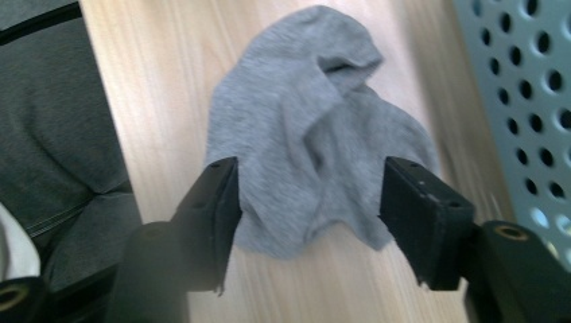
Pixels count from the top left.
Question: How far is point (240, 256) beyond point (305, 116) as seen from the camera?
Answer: 0.036m

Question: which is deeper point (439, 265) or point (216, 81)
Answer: Point (216, 81)

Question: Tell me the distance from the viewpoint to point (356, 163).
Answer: 0.146m

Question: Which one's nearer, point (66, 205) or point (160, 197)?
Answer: Point (160, 197)

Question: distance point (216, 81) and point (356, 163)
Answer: 0.098m

